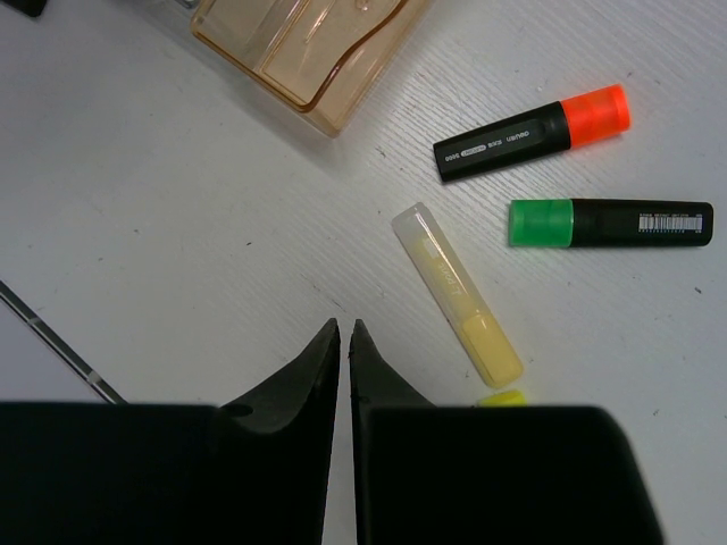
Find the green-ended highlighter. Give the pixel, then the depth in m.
x=613, y=221, 0.24 metres
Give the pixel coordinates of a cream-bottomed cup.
The camera can't see the cream-bottomed cup from here.
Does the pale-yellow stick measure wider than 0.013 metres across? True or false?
True.
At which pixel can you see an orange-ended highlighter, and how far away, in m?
x=534, y=133, 0.24 metres
